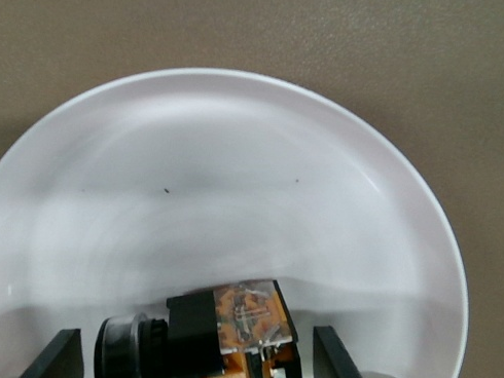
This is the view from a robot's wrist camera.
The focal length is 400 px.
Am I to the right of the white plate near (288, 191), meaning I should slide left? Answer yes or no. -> no
